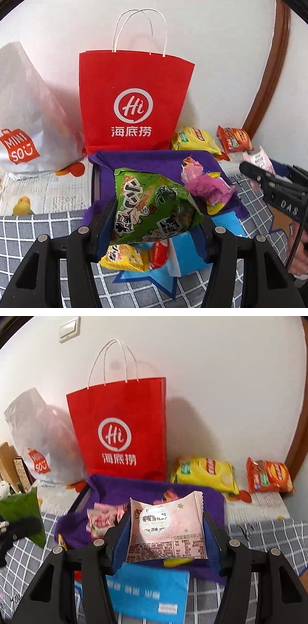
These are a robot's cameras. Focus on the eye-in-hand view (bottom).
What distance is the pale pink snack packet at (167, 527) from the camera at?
Around 9.6cm
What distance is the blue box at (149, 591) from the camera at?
Around 14.8cm
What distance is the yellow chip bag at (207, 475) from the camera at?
Around 36.5cm
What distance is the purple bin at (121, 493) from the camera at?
Around 37.3cm
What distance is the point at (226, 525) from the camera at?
Around 27.6cm
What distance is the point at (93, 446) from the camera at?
Around 34.6cm
